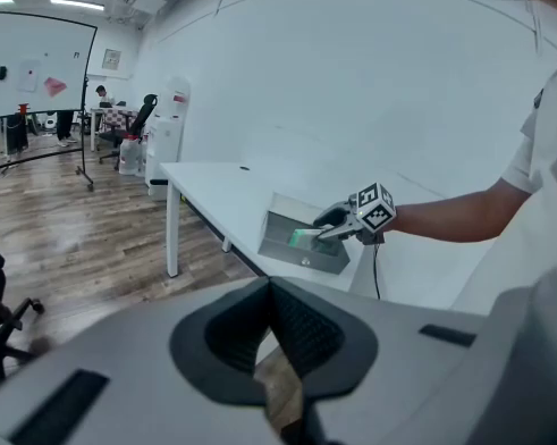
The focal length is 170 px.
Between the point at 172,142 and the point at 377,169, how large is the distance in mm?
1858

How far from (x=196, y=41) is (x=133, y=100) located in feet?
9.928

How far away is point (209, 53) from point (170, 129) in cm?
85.6

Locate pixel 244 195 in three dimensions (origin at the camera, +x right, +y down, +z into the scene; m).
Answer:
(-0.138, -0.107, 0.679)

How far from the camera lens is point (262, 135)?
38.99 inches

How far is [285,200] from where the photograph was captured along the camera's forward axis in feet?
1.910

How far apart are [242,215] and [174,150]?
160.0 centimetres

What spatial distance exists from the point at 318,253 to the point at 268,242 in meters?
0.125

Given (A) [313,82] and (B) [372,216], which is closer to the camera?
(B) [372,216]

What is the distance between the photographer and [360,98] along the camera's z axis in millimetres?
641

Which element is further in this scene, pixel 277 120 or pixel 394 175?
pixel 277 120

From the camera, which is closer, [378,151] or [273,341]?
[273,341]

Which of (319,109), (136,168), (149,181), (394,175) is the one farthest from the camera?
(136,168)

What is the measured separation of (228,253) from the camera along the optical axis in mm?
1397

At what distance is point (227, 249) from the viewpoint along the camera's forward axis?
137.9 cm

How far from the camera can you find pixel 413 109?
0.538 metres

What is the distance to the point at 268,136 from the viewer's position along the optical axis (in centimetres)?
97.0

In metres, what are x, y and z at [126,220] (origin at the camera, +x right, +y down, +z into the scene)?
(-1.304, 0.030, 1.175)

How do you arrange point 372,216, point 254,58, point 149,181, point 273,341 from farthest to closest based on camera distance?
point 149,181 → point 254,58 → point 273,341 → point 372,216

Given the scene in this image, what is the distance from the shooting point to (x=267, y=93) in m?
0.886

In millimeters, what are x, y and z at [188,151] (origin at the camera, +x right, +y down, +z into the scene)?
(-912, -704, 1502)

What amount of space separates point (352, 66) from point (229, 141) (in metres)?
0.944

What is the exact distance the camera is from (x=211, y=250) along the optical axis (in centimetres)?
135.1
